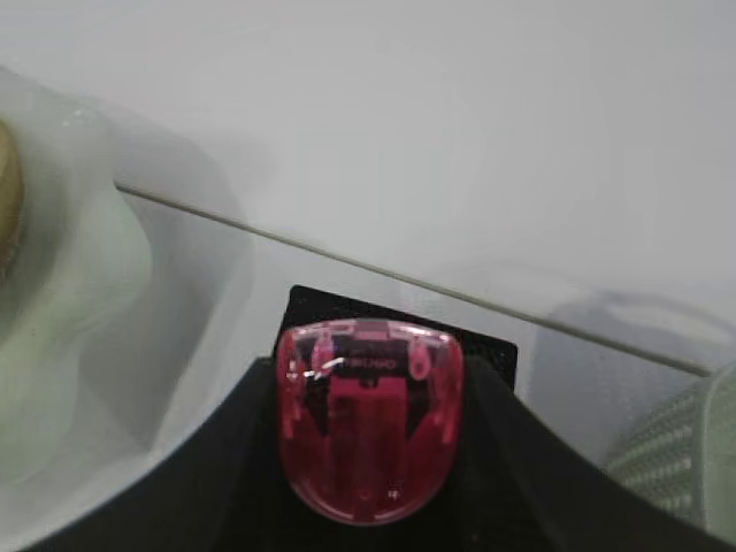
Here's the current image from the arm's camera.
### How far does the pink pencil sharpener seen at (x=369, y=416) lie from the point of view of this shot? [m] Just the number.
0.104

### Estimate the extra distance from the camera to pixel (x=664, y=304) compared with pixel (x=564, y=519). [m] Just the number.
0.254

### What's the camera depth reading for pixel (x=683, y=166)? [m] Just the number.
0.371

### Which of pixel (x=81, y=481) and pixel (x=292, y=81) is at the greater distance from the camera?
pixel (x=292, y=81)

